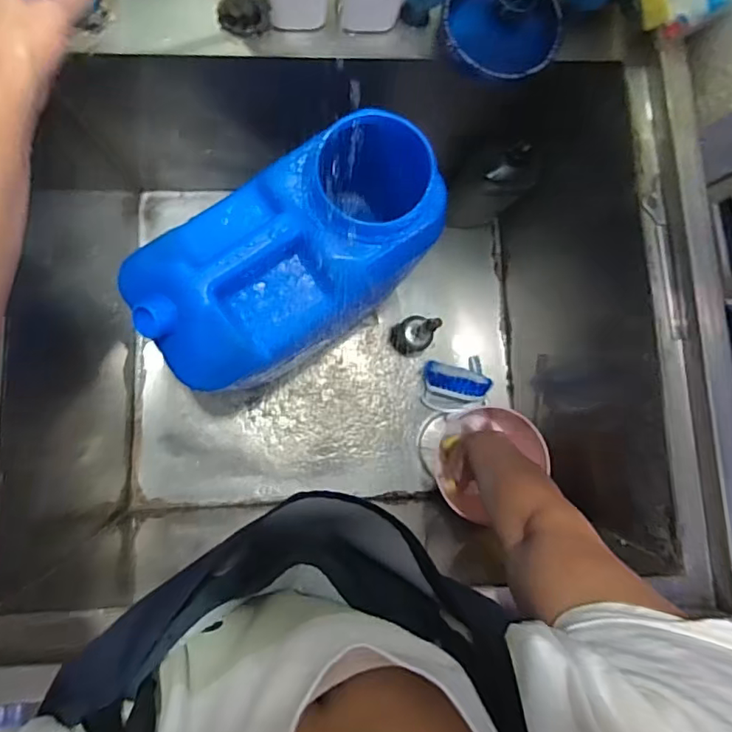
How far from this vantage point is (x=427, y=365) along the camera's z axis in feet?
2.852

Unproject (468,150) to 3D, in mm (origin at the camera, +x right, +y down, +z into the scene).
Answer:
(154, -326, 774)

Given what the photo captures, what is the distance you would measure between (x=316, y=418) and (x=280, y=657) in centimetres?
60.9

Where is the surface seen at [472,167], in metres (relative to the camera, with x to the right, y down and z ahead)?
(0.160, -0.302, 0.780)

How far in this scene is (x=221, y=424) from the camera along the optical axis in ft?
2.796

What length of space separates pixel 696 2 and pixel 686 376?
0.353 m

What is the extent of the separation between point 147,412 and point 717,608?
0.742 metres

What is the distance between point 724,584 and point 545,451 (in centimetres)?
23.6

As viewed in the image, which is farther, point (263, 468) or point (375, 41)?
point (263, 468)

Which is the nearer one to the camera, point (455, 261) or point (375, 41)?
point (375, 41)

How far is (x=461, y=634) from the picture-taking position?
0.296 meters

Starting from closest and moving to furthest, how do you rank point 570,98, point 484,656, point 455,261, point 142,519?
point 484,656
point 570,98
point 142,519
point 455,261

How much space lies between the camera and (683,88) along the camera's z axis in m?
0.507

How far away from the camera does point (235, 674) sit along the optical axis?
0.859 ft

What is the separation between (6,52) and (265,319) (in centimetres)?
28.7

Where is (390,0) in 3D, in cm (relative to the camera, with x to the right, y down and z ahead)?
(2.5, -36.7, 49.4)

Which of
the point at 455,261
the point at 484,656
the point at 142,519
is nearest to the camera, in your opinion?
the point at 484,656

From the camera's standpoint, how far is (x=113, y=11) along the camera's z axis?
482mm

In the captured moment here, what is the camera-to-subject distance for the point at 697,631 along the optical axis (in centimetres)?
29.7

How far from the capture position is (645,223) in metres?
0.538

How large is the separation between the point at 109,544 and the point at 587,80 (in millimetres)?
956

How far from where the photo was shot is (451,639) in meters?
0.287

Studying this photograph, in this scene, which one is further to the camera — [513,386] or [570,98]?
[513,386]
